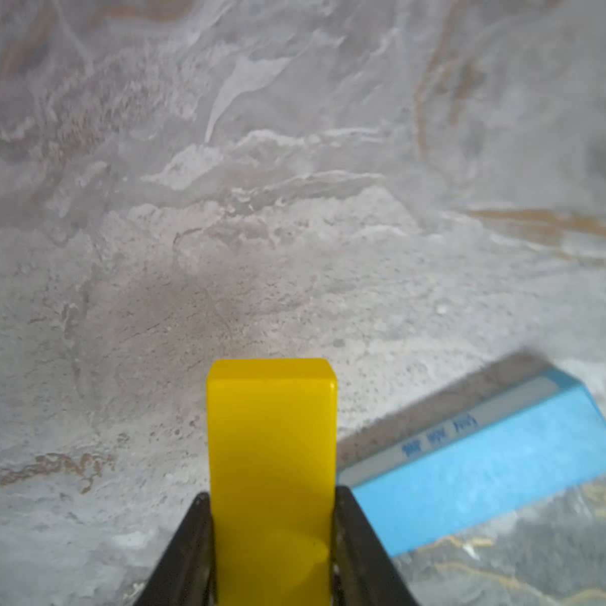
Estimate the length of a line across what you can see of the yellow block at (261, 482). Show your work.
Physical span ≈ 2.8 cm
Endpoints: (211, 482), (334, 482)
Apparent span = 334 - 211 = 123 px
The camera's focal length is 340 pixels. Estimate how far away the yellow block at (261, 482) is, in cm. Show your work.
Depth = focal length × physical span / apparent span = 340 × 2.8 / 123 = 7.7 cm
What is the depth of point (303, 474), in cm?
7.6
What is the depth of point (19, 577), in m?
0.18
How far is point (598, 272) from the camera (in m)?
0.11
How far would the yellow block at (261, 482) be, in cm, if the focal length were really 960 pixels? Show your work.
Depth = focal length × physical span / apparent span = 960 × 2.8 / 123 = 21.9 cm
